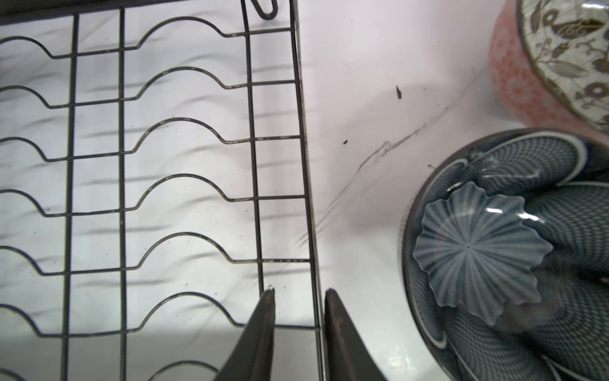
Input: Determine the distance from pixel (285, 109) to the dark blue bowl @ (494, 257). I need it in cm.
Output: about 16.3 centimetres
Input: checking depth order, the dark blue bowl @ (494, 257) or pixel (106, 100) nearer the camera?
Output: the dark blue bowl @ (494, 257)
Input: What's the depth to pixel (285, 109), in cm?
Output: about 16.1 centimetres
Input: farther from camera: pixel (544, 333) than pixel (70, 174)?
Output: no
Input: depth of pixel (389, 112)
I need it in cm.
Output: about 15.8 centimetres
Input: what is distance of pixel (352, 202) to the camera
I need it in cm.
Output: about 15.4 centimetres
